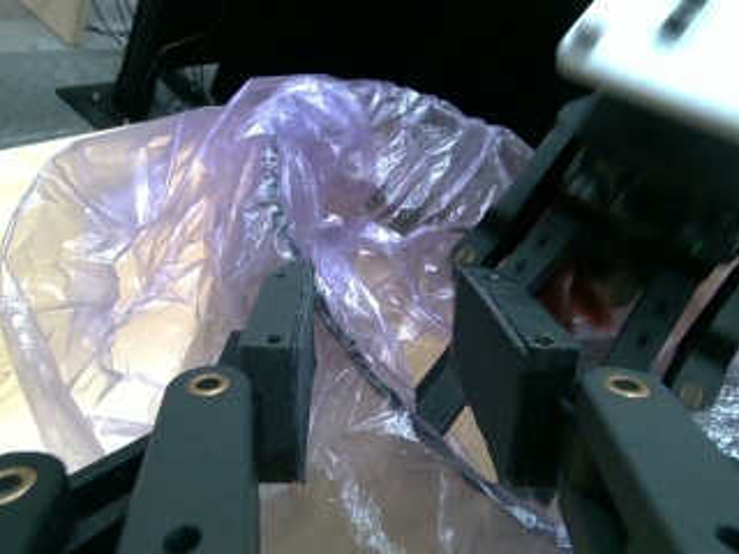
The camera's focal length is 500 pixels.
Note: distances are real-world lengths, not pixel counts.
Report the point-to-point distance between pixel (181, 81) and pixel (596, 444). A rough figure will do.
About 183 cm apart.
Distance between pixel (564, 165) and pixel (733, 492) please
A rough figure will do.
~12 cm
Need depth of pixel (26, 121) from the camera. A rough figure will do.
Somewhere near 136 cm.
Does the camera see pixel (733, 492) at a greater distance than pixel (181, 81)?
nope
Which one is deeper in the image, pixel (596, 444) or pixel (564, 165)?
Probably pixel (564, 165).
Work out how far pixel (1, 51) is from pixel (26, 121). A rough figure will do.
~35 cm
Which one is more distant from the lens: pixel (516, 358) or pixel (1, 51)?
I think pixel (1, 51).
